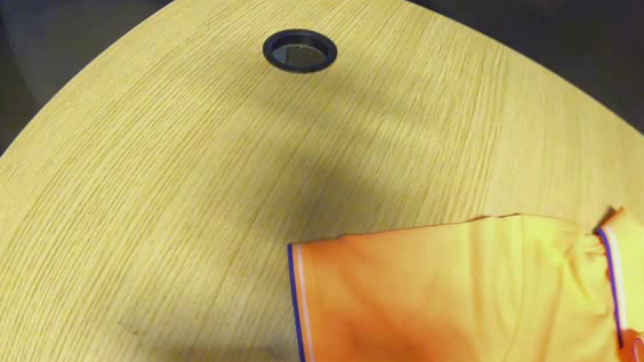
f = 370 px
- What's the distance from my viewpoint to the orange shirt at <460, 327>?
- 0.177 m
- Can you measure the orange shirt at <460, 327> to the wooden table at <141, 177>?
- 0.207 m
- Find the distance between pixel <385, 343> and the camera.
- 0.168 m
